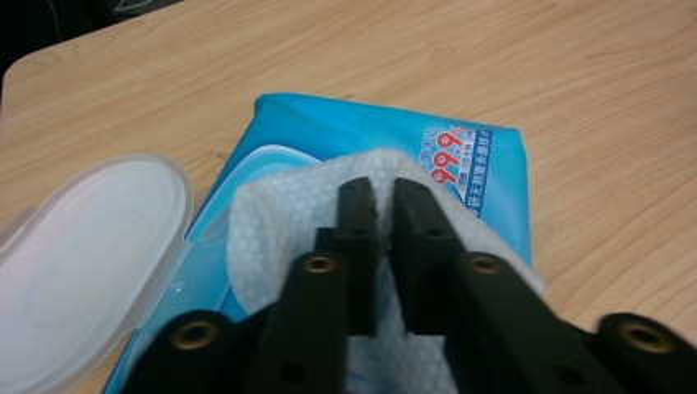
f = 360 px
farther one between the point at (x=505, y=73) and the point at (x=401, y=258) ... point at (x=505, y=73)
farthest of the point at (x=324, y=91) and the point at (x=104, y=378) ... point at (x=324, y=91)
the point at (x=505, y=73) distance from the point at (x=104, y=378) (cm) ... 28
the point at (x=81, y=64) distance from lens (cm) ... 29
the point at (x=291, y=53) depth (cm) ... 27
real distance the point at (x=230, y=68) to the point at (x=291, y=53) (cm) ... 5
